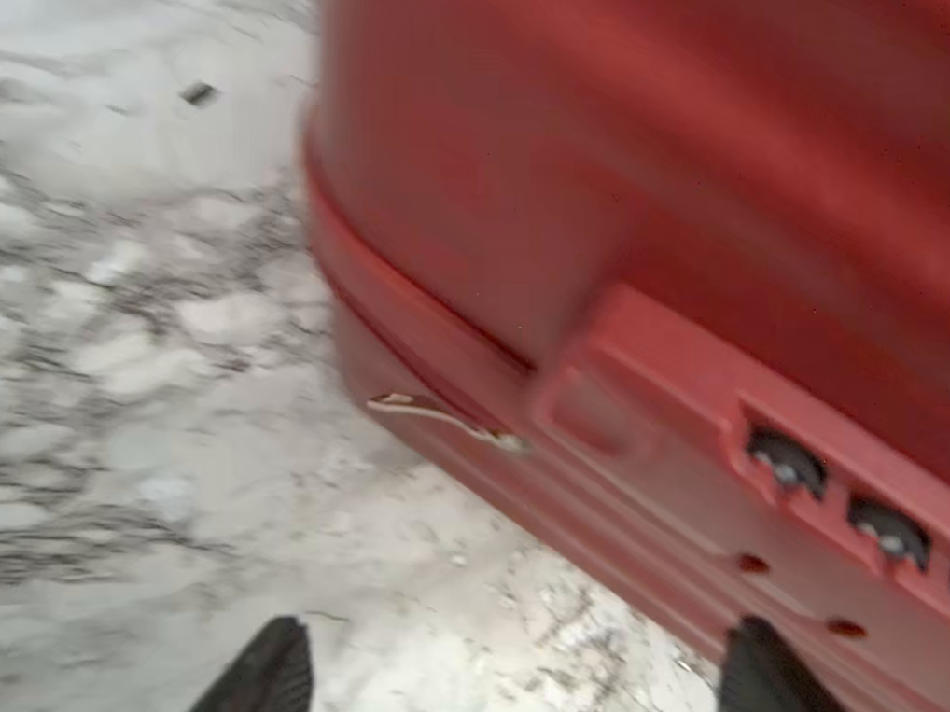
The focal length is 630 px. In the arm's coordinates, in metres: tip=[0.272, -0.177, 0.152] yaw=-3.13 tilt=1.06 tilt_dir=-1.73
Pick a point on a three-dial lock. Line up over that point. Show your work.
Three-dial lock: pixel (882, 531)
Where the gripper would land: (385, 682)
Error right in the image ≈ 0.068 m
Error up in the image ≈ 0.017 m
Image right, in the arm's axes = (cos(yaw), sin(yaw)) = (cos(-3.13), sin(-3.13)) = (-1.000, -0.012)
Image up, in the arm's axes = (-sin(yaw), cos(yaw)) = (0.012, -1.000)
Move = error right * image right + error up * image up = 0.068 * (-1.000, -0.012) + 0.017 * (0.012, -1.000) = (-0.068, -0.018) m
Target = tip + move = (0.272, -0.177) + (-0.068, -0.018) = (0.204, -0.195) m
Distance to move = sqrt((-0.068)^2 + (-0.018)^2) = 0.070 m
Lined up already (within 0.02 m)? 0.070 >= 0.02, so no
